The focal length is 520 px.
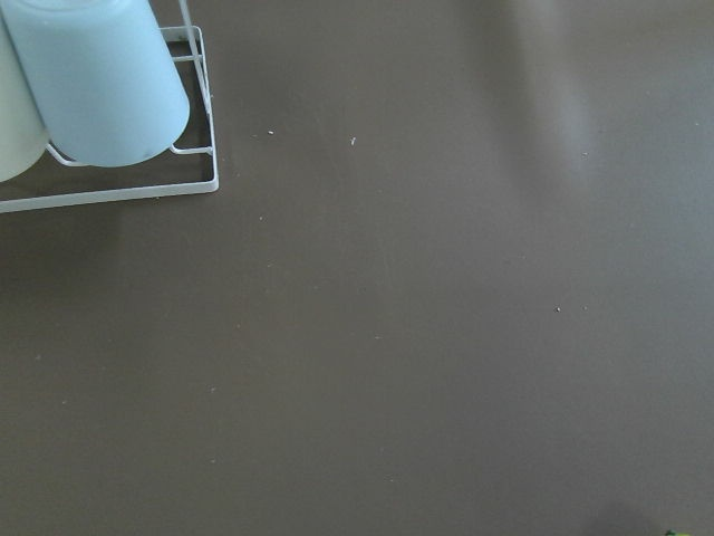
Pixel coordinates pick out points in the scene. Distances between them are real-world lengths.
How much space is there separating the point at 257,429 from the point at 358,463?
0.226ft

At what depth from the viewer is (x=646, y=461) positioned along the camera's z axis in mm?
360

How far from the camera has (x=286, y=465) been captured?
0.328 m

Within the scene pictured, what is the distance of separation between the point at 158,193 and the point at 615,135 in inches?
14.37

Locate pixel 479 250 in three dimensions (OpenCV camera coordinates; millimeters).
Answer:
(91, -15, 387)

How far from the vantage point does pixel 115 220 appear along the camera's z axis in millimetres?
355

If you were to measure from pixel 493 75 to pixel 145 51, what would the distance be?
0.291m

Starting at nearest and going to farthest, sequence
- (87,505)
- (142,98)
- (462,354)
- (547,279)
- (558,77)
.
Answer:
(142,98) → (87,505) → (462,354) → (547,279) → (558,77)

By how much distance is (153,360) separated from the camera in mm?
334

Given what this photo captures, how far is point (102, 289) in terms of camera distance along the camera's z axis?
34.2cm

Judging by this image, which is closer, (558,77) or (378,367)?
(378,367)

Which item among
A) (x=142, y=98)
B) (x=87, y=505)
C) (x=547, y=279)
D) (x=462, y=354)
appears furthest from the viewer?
(x=547, y=279)

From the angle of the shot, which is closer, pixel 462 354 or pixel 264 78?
pixel 462 354

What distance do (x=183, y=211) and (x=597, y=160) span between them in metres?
0.327

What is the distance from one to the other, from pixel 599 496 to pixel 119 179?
1.295ft

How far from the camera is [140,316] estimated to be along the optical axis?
34.0 cm

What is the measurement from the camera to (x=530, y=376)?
0.366 metres

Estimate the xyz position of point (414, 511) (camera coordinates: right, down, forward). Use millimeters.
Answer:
(36, 153, 330)

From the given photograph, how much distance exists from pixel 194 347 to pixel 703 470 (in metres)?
0.363

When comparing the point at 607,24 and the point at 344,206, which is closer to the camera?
the point at 344,206

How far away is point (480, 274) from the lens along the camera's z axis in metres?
0.382

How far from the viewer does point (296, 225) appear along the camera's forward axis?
373 millimetres

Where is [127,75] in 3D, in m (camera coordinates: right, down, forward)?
(-0.107, -0.091, 0.241)
